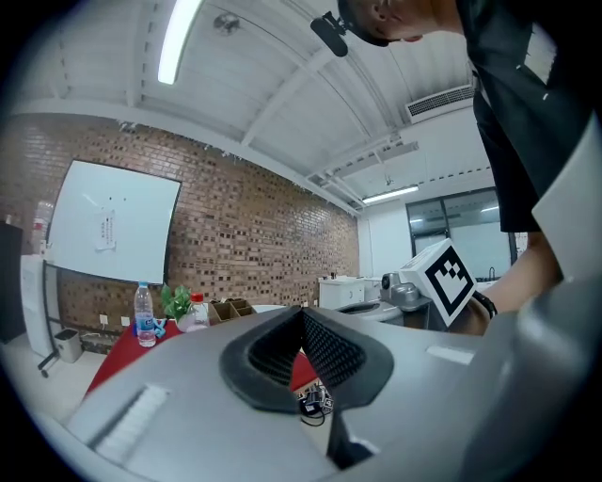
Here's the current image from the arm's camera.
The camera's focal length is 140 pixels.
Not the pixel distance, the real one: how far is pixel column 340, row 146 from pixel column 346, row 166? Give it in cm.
Roughly 55 cm.

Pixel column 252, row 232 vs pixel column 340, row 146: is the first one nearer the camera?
Yes.

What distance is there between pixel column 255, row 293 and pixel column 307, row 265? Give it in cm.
Roughly 102 cm.

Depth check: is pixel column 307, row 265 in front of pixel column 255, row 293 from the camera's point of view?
No.

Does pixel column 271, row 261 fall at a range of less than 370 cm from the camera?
Yes.

